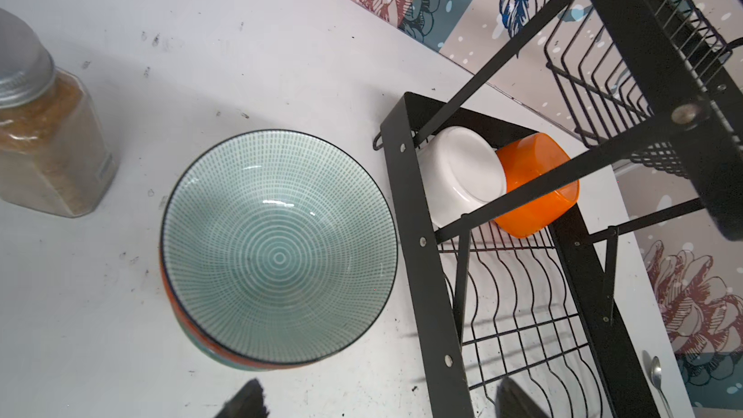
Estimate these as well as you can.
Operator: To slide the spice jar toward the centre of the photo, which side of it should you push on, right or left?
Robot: Left
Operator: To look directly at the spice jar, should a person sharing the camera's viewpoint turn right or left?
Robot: Left
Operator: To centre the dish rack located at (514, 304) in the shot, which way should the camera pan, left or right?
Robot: Right
